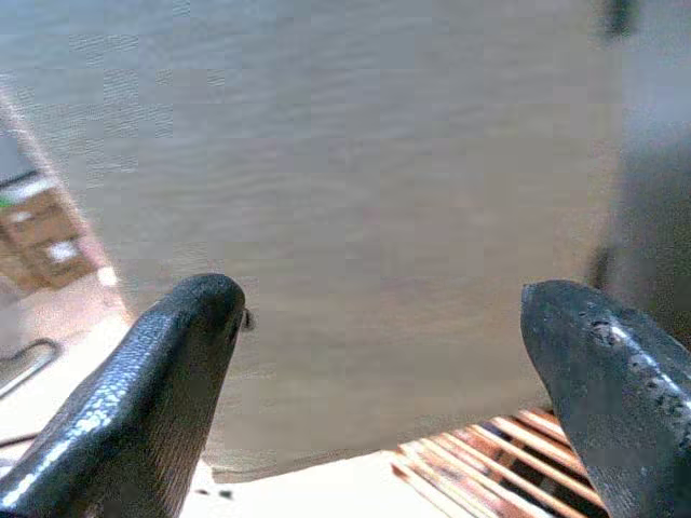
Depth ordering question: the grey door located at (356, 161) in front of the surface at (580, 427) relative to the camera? no
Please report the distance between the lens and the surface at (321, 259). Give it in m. It's roughly 0.219 m from the lens.
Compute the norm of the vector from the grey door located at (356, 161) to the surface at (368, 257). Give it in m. 0.049 m
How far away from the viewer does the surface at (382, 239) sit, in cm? I'd say 22.1 cm.
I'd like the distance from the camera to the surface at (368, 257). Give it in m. I'd estimate 0.223 m.
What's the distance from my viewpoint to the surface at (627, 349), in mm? 66 mm from the camera.
